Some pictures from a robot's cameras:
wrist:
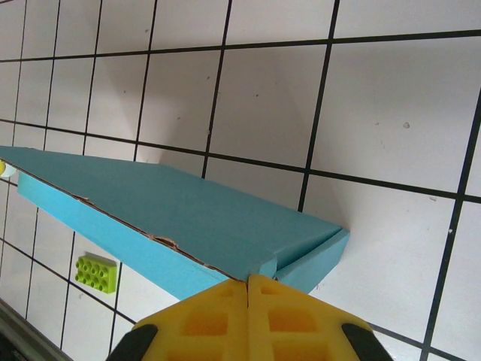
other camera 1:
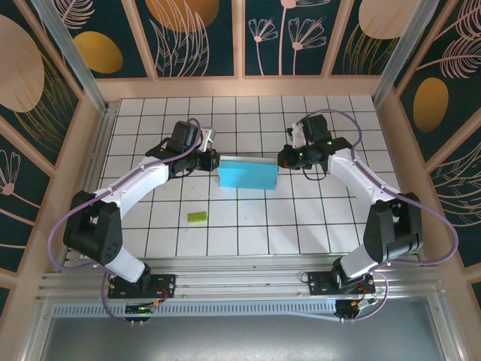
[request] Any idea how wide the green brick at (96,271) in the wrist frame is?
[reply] 3.7 centimetres
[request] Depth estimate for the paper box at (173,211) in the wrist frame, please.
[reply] 14.2 centimetres
